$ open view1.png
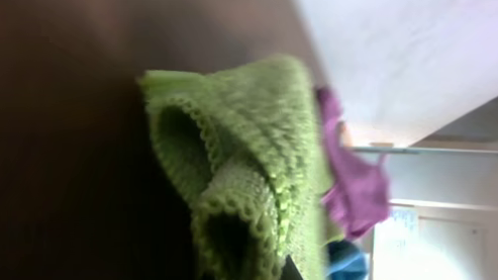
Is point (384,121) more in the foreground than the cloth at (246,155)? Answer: no
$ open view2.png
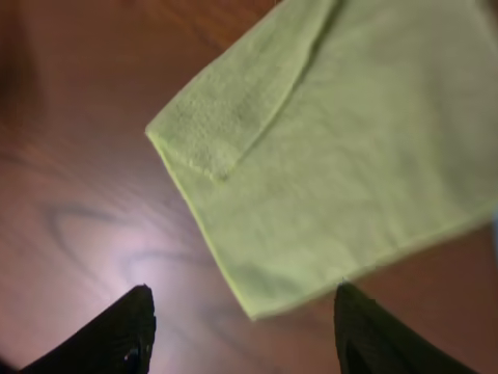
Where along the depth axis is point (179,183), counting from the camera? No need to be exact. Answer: 13 inches
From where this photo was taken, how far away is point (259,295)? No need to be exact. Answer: 12 inches
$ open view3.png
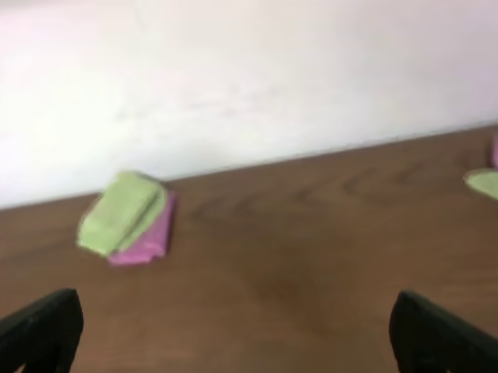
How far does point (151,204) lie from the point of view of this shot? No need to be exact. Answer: 23 inches
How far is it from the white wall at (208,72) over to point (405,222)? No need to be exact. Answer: 17 inches
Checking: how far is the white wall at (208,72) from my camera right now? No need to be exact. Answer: 23 inches
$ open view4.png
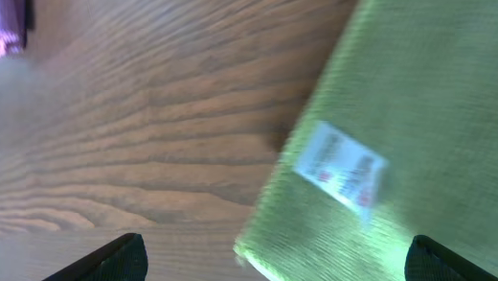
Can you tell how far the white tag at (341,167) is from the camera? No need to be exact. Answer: 5 inches
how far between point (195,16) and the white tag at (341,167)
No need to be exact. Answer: 4 inches
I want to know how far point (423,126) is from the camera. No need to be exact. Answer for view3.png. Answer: 29 inches
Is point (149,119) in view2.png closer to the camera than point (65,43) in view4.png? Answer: no
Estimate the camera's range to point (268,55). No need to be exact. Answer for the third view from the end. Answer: 12 inches
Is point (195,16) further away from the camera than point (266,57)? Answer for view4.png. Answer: yes
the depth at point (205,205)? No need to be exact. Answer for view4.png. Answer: 7 inches
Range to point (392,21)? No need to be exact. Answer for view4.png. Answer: 4 inches
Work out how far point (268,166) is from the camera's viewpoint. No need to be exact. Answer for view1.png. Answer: 3 inches
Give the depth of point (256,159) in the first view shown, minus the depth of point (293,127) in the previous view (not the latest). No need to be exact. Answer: -24 inches
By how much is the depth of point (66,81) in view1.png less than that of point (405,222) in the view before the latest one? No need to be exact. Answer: 20 inches
